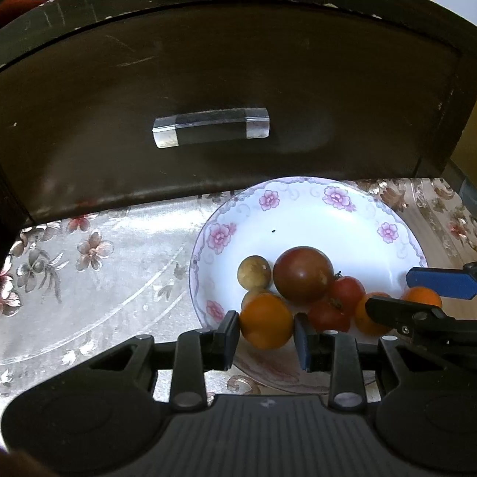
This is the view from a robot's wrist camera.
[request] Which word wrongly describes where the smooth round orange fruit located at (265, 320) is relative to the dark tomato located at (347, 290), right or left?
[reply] right
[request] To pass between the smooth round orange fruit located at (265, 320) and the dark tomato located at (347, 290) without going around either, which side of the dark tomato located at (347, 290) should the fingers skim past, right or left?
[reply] left
